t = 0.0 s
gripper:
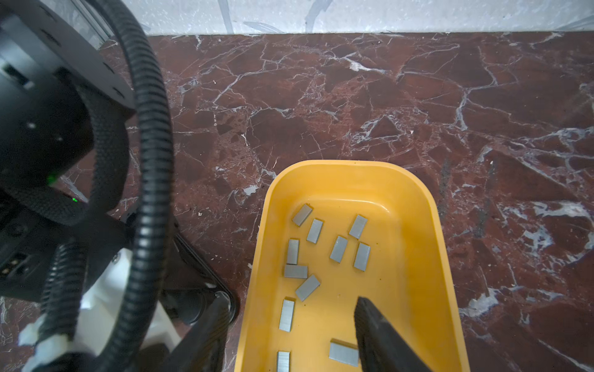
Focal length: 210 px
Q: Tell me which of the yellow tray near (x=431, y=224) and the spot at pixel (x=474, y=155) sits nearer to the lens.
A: The yellow tray near (x=431, y=224).
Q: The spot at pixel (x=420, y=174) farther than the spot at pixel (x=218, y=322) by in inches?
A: 8 in.
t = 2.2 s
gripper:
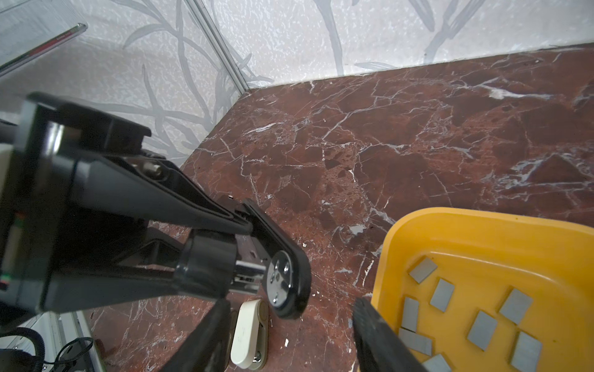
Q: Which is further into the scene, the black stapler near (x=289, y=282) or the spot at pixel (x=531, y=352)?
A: The spot at pixel (x=531, y=352).
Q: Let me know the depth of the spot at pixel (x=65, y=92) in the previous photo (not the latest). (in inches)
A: 3 in.
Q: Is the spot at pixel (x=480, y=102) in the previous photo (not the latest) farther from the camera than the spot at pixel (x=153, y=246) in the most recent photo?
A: Yes.
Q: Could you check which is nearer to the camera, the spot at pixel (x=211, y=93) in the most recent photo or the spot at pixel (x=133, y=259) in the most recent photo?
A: The spot at pixel (x=133, y=259) in the most recent photo.
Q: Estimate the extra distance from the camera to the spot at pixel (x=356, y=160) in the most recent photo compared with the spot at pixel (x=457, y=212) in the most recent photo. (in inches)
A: 7 in.
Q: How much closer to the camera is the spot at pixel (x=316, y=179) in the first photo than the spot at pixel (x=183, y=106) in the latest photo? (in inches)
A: 16 in.
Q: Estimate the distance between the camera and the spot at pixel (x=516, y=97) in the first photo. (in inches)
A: 12 in.
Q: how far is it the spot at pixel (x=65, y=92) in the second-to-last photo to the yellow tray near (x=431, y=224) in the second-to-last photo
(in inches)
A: 10 in.
